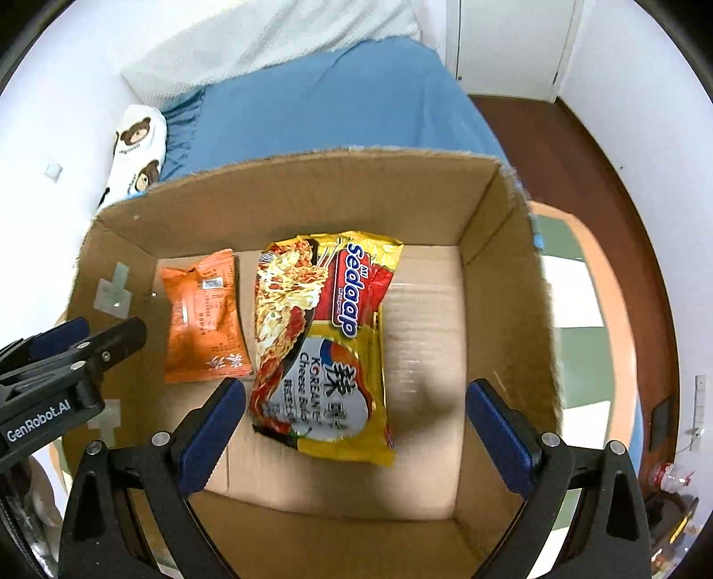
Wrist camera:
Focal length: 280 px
(1) Say whether the spot at pixel (455, 462) is located less than 400 mm from the camera that shot this.
Solution: Yes.
(2) How far away does the spot at pixel (265, 168) sit from the point where this was shot?
Solution: Approx. 141 mm.
(3) At what distance from the camera does the spot at pixel (361, 501) appear?
Solution: Approx. 174 mm.
(4) Who is nearer to the camera, the spot at pixel (136, 408) or the spot at pixel (346, 426)?
Solution: The spot at pixel (346, 426).
(5) How far away does the spot at pixel (244, 172) sit from the point where this was shot?
Solution: Approx. 143 mm.
(6) Can you estimate how far the spot at pixel (136, 408) is from the spot at pixel (244, 172)?
Solution: Approx. 258 mm.
(7) depth of the spot at pixel (201, 235)
Solution: Approx. 207 mm.
